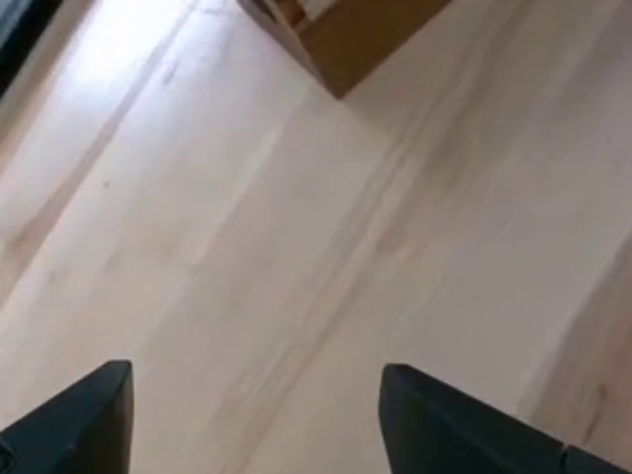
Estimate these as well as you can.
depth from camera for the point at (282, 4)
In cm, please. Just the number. 23.3
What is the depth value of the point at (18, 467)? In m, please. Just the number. 0.062
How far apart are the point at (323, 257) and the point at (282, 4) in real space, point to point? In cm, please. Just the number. 9.4
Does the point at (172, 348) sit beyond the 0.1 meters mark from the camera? Yes
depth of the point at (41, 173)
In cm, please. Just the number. 32.1
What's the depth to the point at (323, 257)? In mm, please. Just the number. 250
